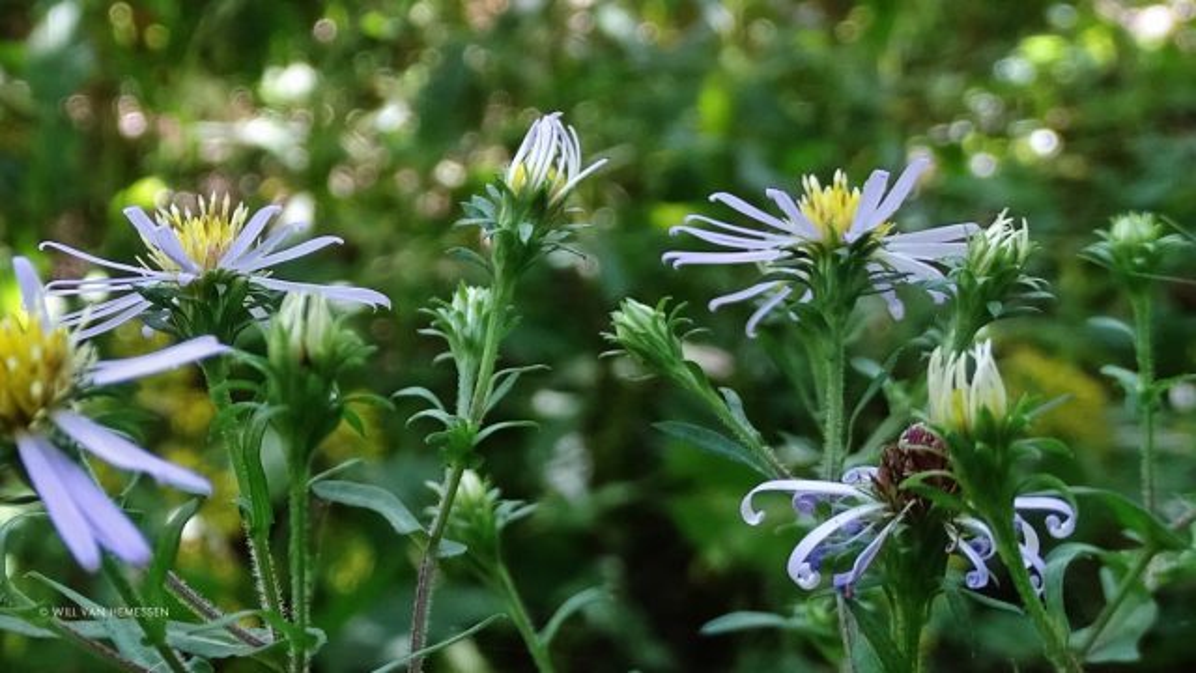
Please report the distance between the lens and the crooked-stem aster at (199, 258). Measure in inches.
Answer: 8.2
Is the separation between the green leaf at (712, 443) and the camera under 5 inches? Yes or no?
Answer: No
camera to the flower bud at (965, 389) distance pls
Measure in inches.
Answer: 7.3
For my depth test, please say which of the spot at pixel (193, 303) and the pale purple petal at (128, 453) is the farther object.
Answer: spot at pixel (193, 303)
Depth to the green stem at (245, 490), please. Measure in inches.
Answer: 7.9
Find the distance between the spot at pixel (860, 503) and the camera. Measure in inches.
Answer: 7.8
